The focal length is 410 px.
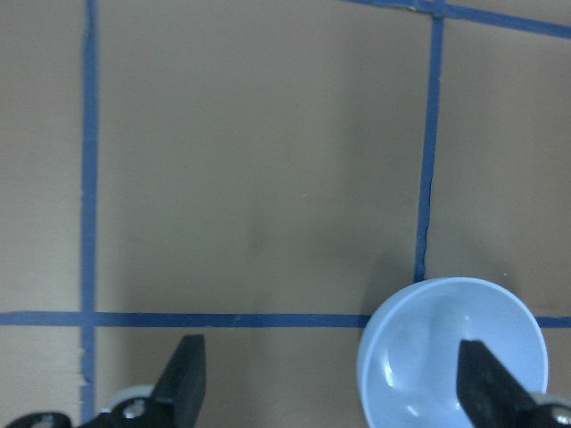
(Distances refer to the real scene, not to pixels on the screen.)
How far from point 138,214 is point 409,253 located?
7.61 inches

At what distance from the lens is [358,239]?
30.0 centimetres

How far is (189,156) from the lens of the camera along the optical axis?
27.4cm

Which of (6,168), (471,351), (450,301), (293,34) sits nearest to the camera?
(471,351)

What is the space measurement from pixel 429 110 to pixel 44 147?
0.263 metres

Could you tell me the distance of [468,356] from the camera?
0.140m

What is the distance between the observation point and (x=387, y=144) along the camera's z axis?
11.81 inches

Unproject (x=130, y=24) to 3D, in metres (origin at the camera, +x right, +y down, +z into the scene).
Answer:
(-0.100, -0.121, 0.262)

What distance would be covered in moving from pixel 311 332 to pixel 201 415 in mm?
94

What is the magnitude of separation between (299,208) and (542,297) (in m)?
0.215

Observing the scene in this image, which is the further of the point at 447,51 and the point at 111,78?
the point at 447,51

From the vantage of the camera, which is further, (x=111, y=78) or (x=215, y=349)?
(x=215, y=349)

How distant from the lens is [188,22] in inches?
10.57

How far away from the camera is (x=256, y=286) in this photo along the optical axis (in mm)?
287

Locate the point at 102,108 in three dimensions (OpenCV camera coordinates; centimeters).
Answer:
(-11.7, -6.8, 26.2)

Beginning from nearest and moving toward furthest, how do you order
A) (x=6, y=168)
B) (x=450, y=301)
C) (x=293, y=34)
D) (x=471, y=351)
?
(x=471, y=351) < (x=6, y=168) < (x=293, y=34) < (x=450, y=301)

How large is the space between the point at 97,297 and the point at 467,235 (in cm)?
26.7

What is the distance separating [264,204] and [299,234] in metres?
0.033

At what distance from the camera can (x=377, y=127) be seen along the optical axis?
0.298 metres

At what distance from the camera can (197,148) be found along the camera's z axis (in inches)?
10.81

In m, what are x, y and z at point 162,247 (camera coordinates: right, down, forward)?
(-0.082, 0.021, 0.273)

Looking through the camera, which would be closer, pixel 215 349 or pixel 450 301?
pixel 215 349

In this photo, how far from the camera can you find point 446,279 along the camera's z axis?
27.0 cm
